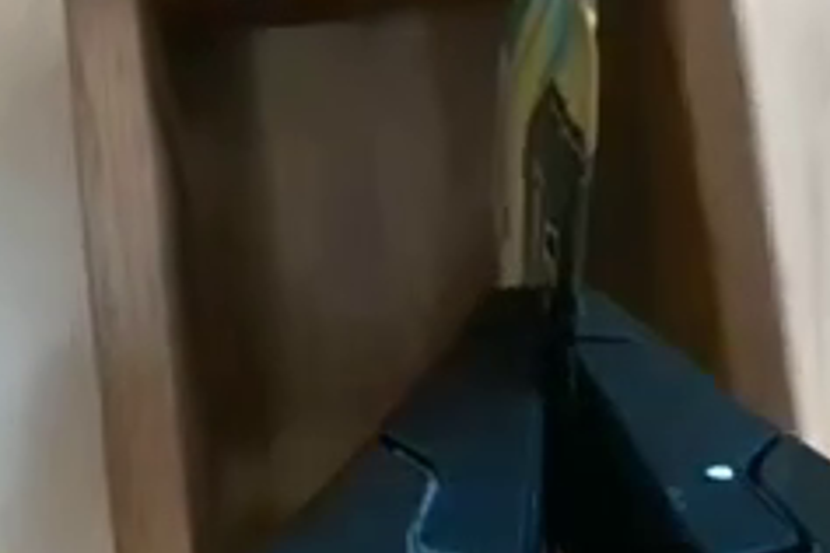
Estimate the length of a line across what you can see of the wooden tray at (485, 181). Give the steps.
True span ≈ 7.5 cm
Edge pixels: (89, 228), (750, 150)
Span in pixels = √((750 - 89)² + (228 - 150)²) = 666 px
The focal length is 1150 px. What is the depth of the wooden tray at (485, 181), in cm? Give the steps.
Depth = focal length · true span / span in pixels = 1150 · 7.5 / 666 = 13.0 cm
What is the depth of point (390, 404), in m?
0.17
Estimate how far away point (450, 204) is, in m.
0.17
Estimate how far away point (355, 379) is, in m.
0.17
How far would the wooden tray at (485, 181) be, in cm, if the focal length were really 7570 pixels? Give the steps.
Depth = focal length · true span / span in pixels = 7570 · 7.5 / 666 = 85.2 cm
